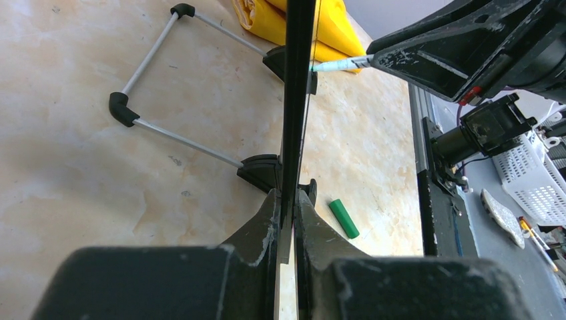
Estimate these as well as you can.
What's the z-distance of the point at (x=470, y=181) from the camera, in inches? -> approx. 24.8 inches
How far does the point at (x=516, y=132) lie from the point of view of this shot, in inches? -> approx. 17.7 inches
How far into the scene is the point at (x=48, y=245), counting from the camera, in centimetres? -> approx. 13.9 centimetres
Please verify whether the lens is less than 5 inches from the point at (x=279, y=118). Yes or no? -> no
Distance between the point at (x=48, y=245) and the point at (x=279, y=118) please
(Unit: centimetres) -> approx. 21.6 centimetres
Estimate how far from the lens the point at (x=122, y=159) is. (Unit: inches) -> approx. 7.1 inches
